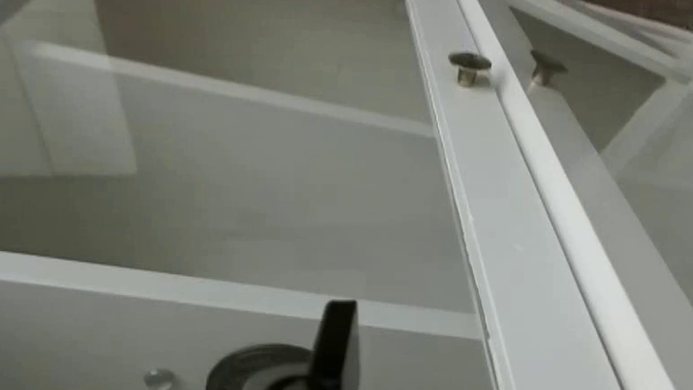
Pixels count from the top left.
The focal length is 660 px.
Which one is less deep in the scene, pixel [108, 36] or pixel [98, 383]? Reply in plain English. Pixel [98, 383] is closer to the camera.
Is distance camera to pixel [661, 128] smaller than 200 cm? (Y/N) Y
From where this photo was taken, how far away is pixel [433, 184]? Reply in plain English. Approximately 75.5 cm.
